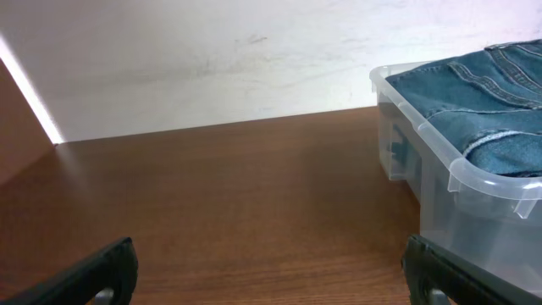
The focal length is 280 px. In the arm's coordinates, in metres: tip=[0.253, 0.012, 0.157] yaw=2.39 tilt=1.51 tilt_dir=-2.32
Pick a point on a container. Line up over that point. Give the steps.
Container: pixel (480, 206)
Going straight down, the gripper lands: below the image
Error right in the image ≈ 0.133 m
Error up in the image ≈ 0.074 m
Image right, in the arm's axes = (cos(yaw), sin(yaw)) = (cos(2.39), sin(2.39)) = (-0.731, 0.683)
Image up, in the arm's axes = (-sin(yaw), cos(yaw)) = (-0.683, -0.731)
Move = error right · image right + error up · image up = 0.133 · (-0.731, 0.683) + 0.074 · (-0.683, -0.731) = (-0.148, 0.037) m
Goal = tip + move = (0.253, 0.012) + (-0.148, 0.037) = (0.105, 0.049) m
Length of the move = √((-0.148)² + 0.037²) = 0.153 m
Lined up already (within 0.02 m)? 0.153 ≥ 0.02, so no
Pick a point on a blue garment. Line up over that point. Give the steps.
Blue garment: pixel (472, 91)
Going straight down, the gripper lands: below the image
Error right in the image ≈ 0.207 m
Error up in the image ≈ 0.211 m
Image right, in the arm's axes = (cos(yaw), sin(yaw)) = (cos(2.39), sin(2.39)) = (-0.731, 0.683)
Image up, in the arm's axes = (-sin(yaw), cos(yaw)) = (-0.683, -0.731)
Move = error right · image right + error up · image up = 0.207 · (-0.731, 0.683) + 0.211 · (-0.683, -0.731) = (-0.295, -0.013) m
Goal = tip + move = (0.253, 0.012) + (-0.295, -0.013) = (-0.042, -0.001) m
Length of the move = √((-0.295)² + (-0.013)²) = 0.295 m
Lined up already (within 0.02 m)? 0.295 ≥ 0.02, so no
